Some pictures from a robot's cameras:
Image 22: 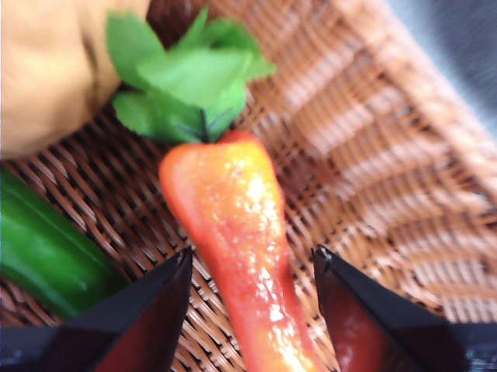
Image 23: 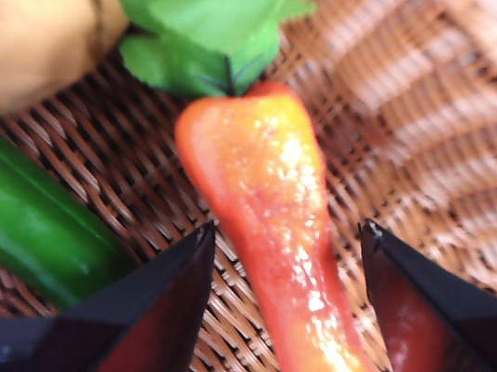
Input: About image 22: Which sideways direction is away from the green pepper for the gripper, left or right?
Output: Right.
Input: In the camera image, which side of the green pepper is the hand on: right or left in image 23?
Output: Right.
